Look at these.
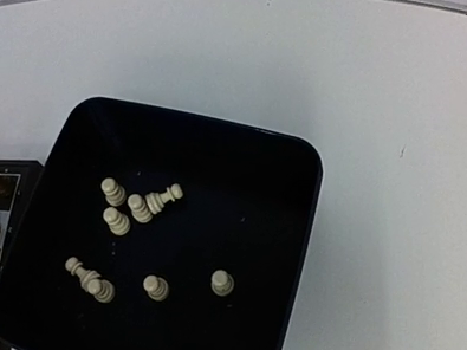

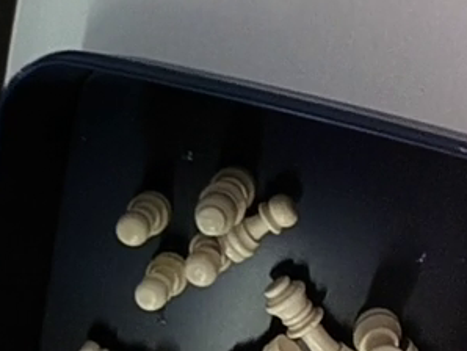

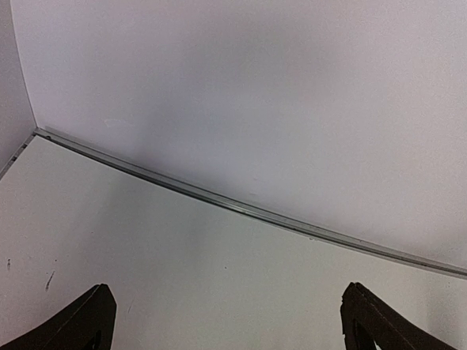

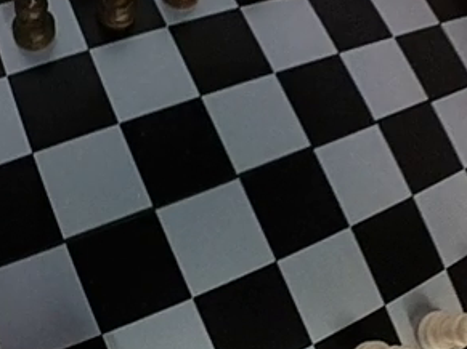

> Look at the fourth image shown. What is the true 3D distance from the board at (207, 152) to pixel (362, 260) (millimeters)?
Taking depth into account, the board at (207, 152) and pixel (362, 260) are 68 millimetres apart.
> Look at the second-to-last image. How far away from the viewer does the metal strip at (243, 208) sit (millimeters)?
Relative to the camera, the metal strip at (243, 208) sits at a depth of 407 millimetres.
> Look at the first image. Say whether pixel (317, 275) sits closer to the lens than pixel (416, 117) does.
yep
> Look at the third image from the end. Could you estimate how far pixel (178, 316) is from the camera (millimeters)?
Looking through the camera, pixel (178, 316) is about 203 millimetres away.
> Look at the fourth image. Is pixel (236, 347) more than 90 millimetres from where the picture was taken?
yep
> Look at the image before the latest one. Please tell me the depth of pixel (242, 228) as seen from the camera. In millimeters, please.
The photo places pixel (242, 228) at a depth of 377 millimetres.
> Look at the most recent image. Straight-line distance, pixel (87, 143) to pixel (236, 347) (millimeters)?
The distance separating pixel (87, 143) and pixel (236, 347) is roughly 85 millimetres.
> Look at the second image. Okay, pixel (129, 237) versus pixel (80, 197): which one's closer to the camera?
Between pixel (129, 237) and pixel (80, 197), the one that comes first in depth is pixel (129, 237).
